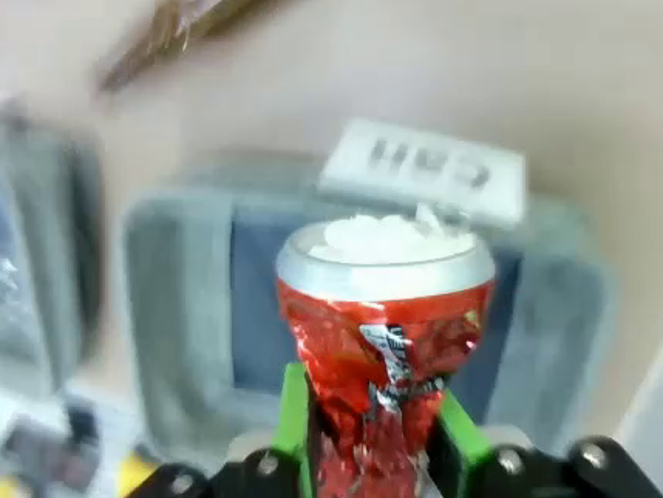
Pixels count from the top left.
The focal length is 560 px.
Q: Which lies at the greater depth: point (555, 3) or point (135, 6)?
A: point (135, 6)
Q: distance from point (660, 331) to point (612, 36)? Use metres. No need to be exact.
A: 0.21m
Q: Give me the range from the camera to point (413, 416). Use metres. No need to be exact.
A: 0.13m
Q: what depth is point (612, 36) at
Use metres. No need to be exact.
A: 0.30m
Q: How distant is point (135, 6) from point (555, 3)? Use metres. No need to be exact.
A: 0.28m
Q: Can you tell how far point (363, 260) is from the camera? Use metres. No need to be exact.
A: 0.12m
Q: Where along the depth axis is point (660, 331), counting from the camera? Use metres. No need to be exact.
A: 0.35m
Q: is point (538, 65) further away than 0.1m from cam
A: yes
